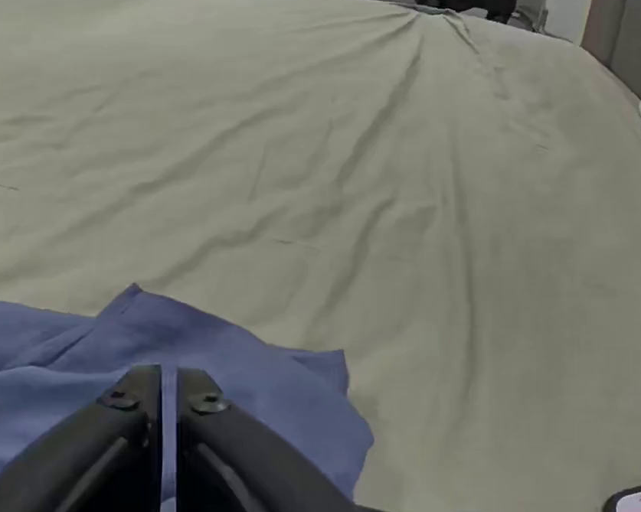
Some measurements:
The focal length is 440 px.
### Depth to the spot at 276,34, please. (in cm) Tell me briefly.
The estimated depth of the spot at 276,34 from the camera is 64.3 cm.

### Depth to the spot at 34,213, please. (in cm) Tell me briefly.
The estimated depth of the spot at 34,213 from the camera is 29.6 cm.

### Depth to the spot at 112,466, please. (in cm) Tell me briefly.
The estimated depth of the spot at 112,466 from the camera is 6.7 cm.

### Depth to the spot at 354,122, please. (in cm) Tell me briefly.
The estimated depth of the spot at 354,122 from the camera is 46.9 cm.

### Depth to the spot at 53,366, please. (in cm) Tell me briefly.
The estimated depth of the spot at 53,366 from the camera is 17.3 cm.

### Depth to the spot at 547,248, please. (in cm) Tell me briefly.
The estimated depth of the spot at 547,248 from the camera is 38.0 cm.

